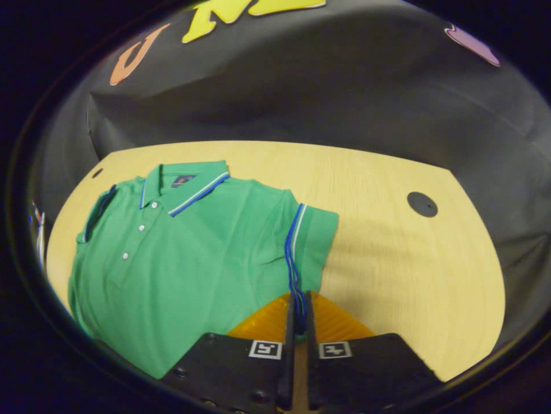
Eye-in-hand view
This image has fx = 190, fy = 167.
Which sits further from the lens, the point at (167, 255) or the point at (229, 150)?
1. the point at (167, 255) 2. the point at (229, 150)
2
Who's closer to the camera, the point at (336, 230) or the point at (196, 191)?
1. the point at (336, 230) 2. the point at (196, 191)
1
Please tell me the depth of the point at (422, 209) as seen from the camera.
1. 36.9cm 2. 4.4cm 3. 9.0cm 4. 18.2cm
4
What's the distance between the point at (336, 230) and the point at (401, 315)?
1. 24.4cm 2. 11.6cm
2
The point at (401, 315) and the point at (449, 218): which one is nearer to the camera?
1. the point at (449, 218) 2. the point at (401, 315)
2
What is the true 3D distance from the point at (229, 150) to the point at (422, 209)?
1. 68.5cm 2. 33.4cm
2
Could you work out the distance between the point at (449, 218) and the point at (196, 191)?
1. 76.2cm 2. 52.1cm 3. 24.3cm 4. 35.6cm
4
